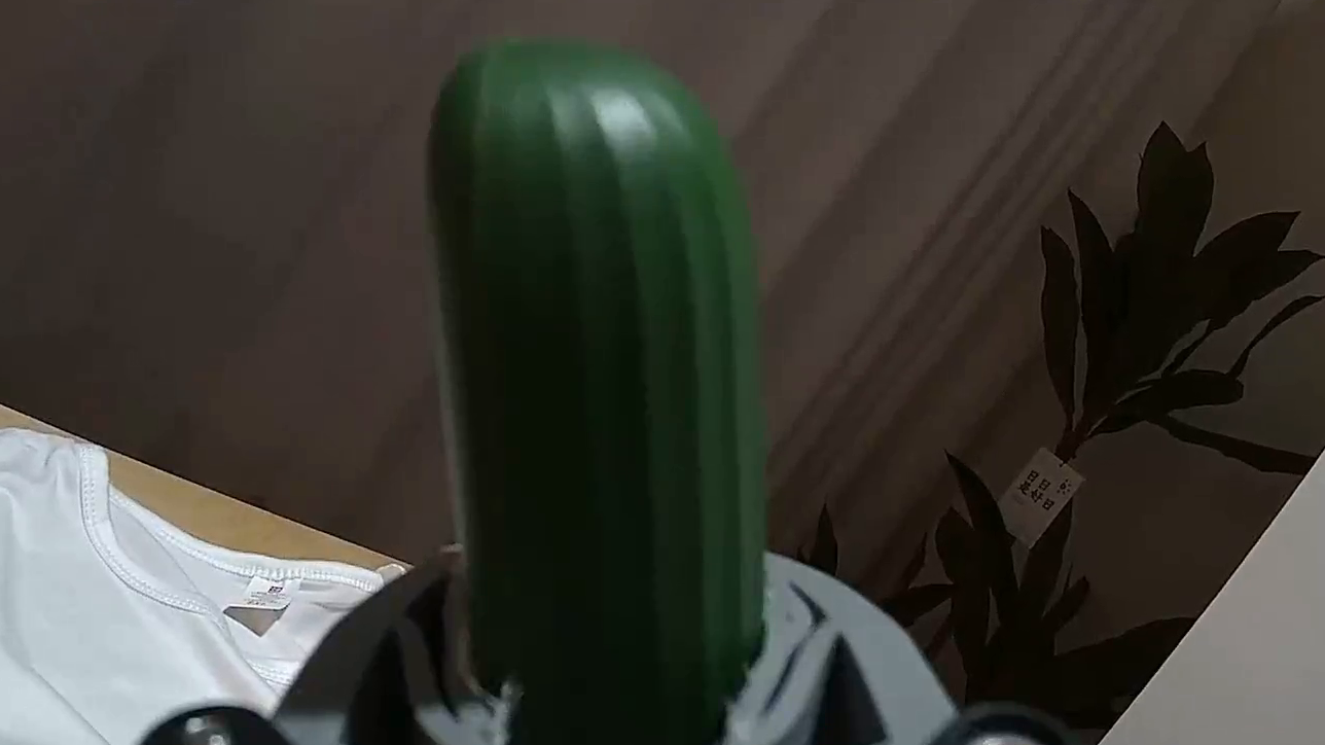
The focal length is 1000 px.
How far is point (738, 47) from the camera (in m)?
1.240
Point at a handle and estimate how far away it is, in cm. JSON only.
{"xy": [598, 527], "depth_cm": 8.6}
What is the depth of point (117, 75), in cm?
95.7
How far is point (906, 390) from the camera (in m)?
1.601
